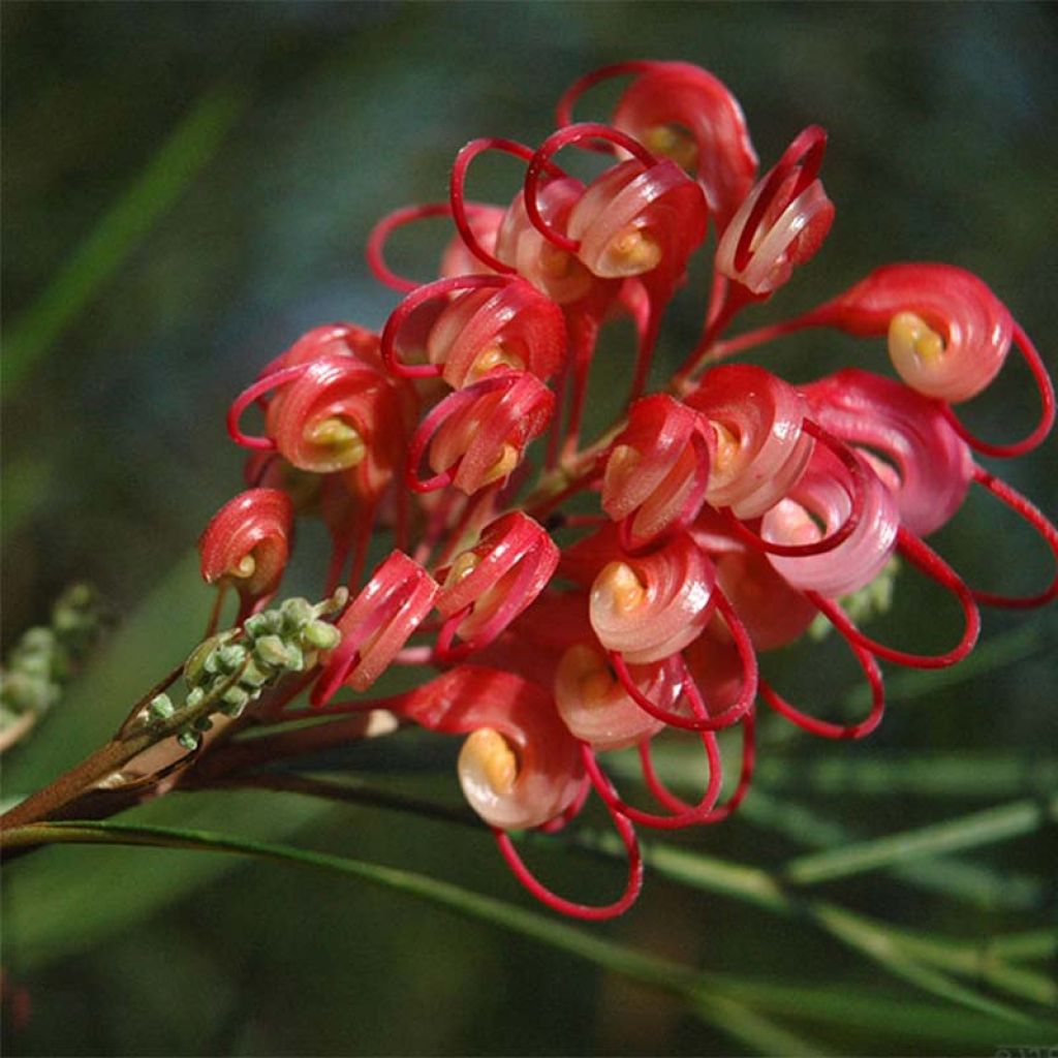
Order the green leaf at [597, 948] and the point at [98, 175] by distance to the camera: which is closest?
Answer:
the green leaf at [597, 948]
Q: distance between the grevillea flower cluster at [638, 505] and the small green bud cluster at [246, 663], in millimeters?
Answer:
It comes to 35 mm.
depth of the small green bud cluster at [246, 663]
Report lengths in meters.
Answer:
About 0.174 m.
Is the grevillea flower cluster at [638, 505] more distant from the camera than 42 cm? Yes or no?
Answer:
No
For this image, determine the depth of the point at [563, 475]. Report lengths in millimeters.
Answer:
The point at [563, 475] sits about 202 mm away.
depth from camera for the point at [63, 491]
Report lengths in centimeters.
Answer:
Somewhere near 31.4 cm.
